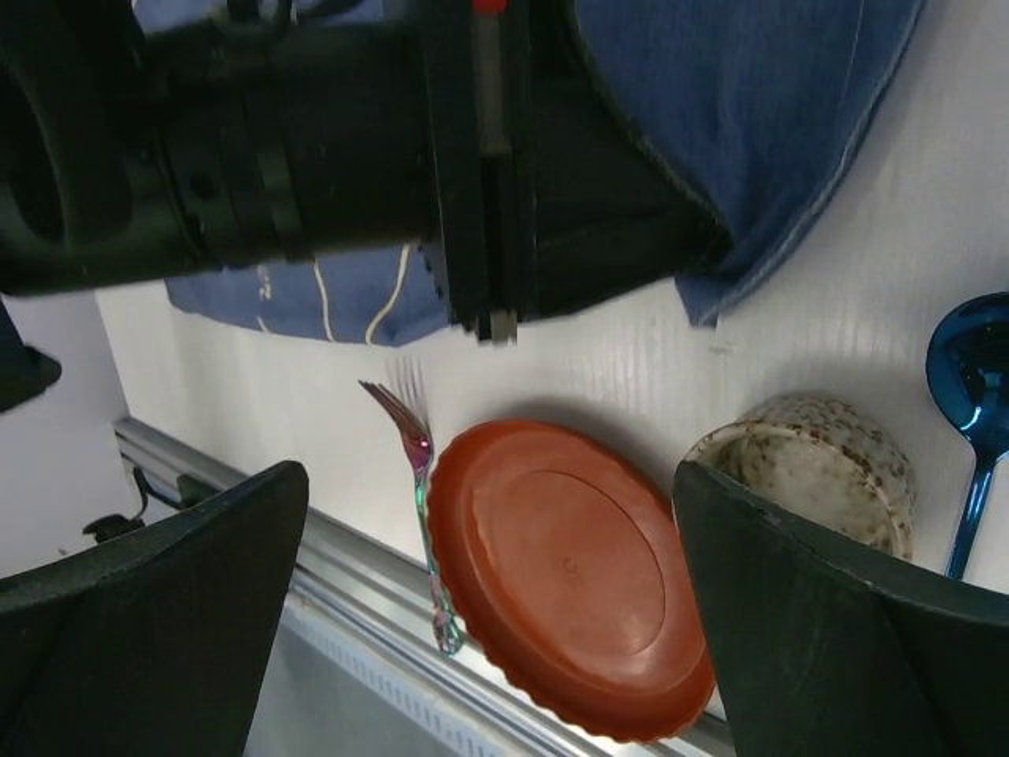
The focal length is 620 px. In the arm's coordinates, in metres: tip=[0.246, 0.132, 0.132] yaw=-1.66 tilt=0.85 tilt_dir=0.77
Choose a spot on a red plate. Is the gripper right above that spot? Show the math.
Red plate: at (555, 540)
Spot straight below the gripper: (696, 356)
Error right in the picture ~ -0.064 m
Error up in the picture ~ -0.114 m
Picture right, in the arm's axes = (cos(yaw), sin(yaw)) = (cos(-1.66), sin(-1.66)) = (-0.089, -0.996)
Picture up, in the arm's axes = (-sin(yaw), cos(yaw)) = (0.996, -0.089)
Move = error right * picture right + error up * picture up = -0.064 * (-0.089, -0.996) + (-0.114) * (0.996, -0.089) = (-0.108, 0.074) m
Target = tip + move = (0.246, 0.132) + (-0.108, 0.074) = (0.138, 0.206) m
Length of the move = sqrt((-0.108)**2 + 0.074**2) = 0.131 m
Lined up (within 0.02 m)? 0.131 >= 0.02, so no
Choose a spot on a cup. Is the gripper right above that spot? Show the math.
Cup: at (759, 450)
Spot straight below the gripper: (696, 356)
Error right in the picture ~ 0.029 m
Error up in the picture ~ -0.029 m
Picture right, in the arm's axes = (cos(yaw), sin(yaw)) = (cos(-1.66), sin(-1.66)) = (-0.089, -0.996)
Picture up, in the arm's axes = (-sin(yaw), cos(yaw)) = (0.996, -0.089)
Move = error right * picture right + error up * picture up = 0.029 * (-0.089, -0.996) + (-0.029) * (0.996, -0.089) = (-0.031, -0.026) m
Target = tip + move = (0.246, 0.132) + (-0.031, -0.026) = (0.215, 0.106) m
Length of the move = sqrt((-0.031)**2 + (-0.026)**2) = 0.040 m
Lined up (within 0.02 m)? 0.040 >= 0.02, so no
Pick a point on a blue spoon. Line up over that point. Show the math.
Blue spoon: at (968, 350)
Spot straight below the gripper: (696, 356)
Error right in the picture ~ 0.082 m
Error up in the picture ~ 0.025 m
Picture right, in the arm's axes = (cos(yaw), sin(yaw)) = (cos(-1.66), sin(-1.66)) = (-0.089, -0.996)
Picture up, in the arm's axes = (-sin(yaw), cos(yaw)) = (0.996, -0.089)
Move = error right * picture right + error up * picture up = 0.082 * (-0.089, -0.996) + 0.025 * (0.996, -0.089) = (0.018, -0.084) m
Target = tip + move = (0.246, 0.132) + (0.018, -0.084) = (0.264, 0.048) m
Length of the move = sqrt(0.018**2 + (-0.084)**2) = 0.086 m
Already lined up (within 0.02 m)? 0.086 >= 0.02, so no
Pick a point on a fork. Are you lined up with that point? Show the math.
Fork: at (415, 434)
Spot straight below the gripper: (696, 356)
Error right in the picture ~ -0.164 m
Error up in the picture ~ -0.085 m
Picture right, in the arm's axes = (cos(yaw), sin(yaw)) = (cos(-1.66), sin(-1.66)) = (-0.089, -0.996)
Picture up, in the arm's axes = (-sin(yaw), cos(yaw)) = (0.996, -0.089)
Move = error right * picture right + error up * picture up = -0.164 * (-0.089, -0.996) + (-0.085) * (0.996, -0.089) = (-0.070, 0.171) m
Target = tip + move = (0.246, 0.132) + (-0.070, 0.171) = (0.176, 0.303) m
Length of the move = sqrt((-0.070)**2 + 0.171**2) = 0.185 m
Lined up (within 0.02 m)? 0.185 >= 0.02, so no
